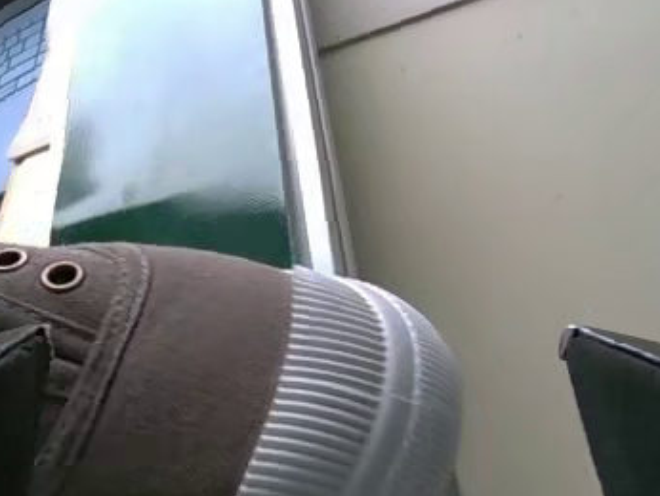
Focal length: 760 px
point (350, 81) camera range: 12.0 inches
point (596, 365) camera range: 4.0 inches
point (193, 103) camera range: 8.6 inches
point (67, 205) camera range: 8.5 inches
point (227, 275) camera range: 5.2 inches
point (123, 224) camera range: 7.9 inches
